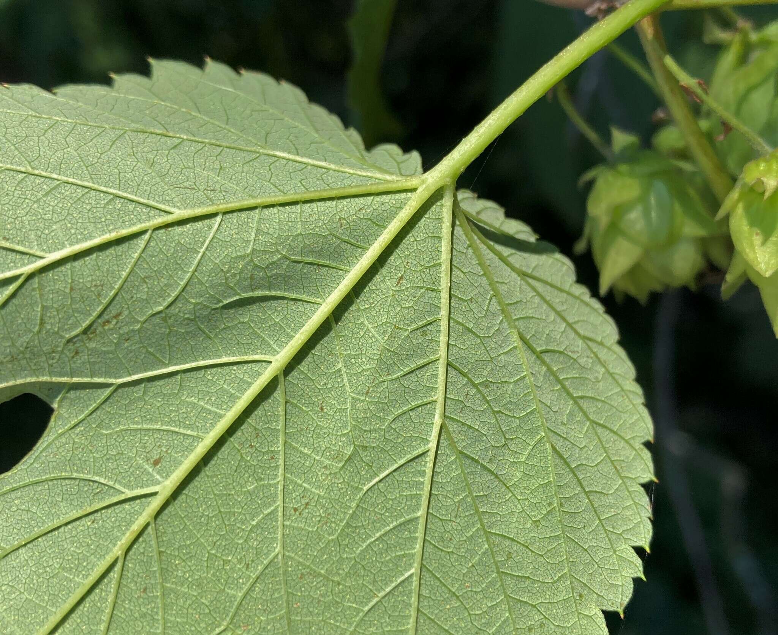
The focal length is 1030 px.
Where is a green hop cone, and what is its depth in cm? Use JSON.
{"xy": [646, 221], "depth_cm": 17.9}
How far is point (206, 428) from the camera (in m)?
0.153
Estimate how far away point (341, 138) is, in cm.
16.9
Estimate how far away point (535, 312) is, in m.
0.169
